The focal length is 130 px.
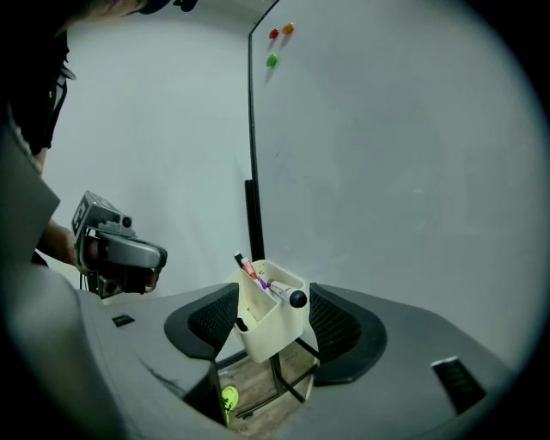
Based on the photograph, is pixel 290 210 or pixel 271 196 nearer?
pixel 290 210

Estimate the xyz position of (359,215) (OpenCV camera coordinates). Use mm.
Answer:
(76, -3, 105)

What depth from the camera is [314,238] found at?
15.2 centimetres

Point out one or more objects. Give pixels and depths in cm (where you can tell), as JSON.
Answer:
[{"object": "cup", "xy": [266, 326], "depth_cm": 12.8}, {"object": "black-capped marker", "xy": [286, 296]}]

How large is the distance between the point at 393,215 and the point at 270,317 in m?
0.16

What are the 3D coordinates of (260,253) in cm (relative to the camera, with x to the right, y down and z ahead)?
(-3.0, 7.4, 26.3)

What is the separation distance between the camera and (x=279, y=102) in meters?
0.17

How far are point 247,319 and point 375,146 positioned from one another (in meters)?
0.32

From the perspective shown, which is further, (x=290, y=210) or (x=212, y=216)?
(x=212, y=216)

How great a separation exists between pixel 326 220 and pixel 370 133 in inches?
3.70

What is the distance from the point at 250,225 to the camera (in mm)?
266

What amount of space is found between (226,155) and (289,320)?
74.4cm

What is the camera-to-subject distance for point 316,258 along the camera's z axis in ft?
0.49

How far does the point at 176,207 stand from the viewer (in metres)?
0.51

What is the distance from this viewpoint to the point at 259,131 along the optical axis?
221 mm

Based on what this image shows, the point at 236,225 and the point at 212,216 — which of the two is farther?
the point at 236,225

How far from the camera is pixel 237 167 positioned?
683mm

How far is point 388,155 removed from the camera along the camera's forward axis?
0.255 feet
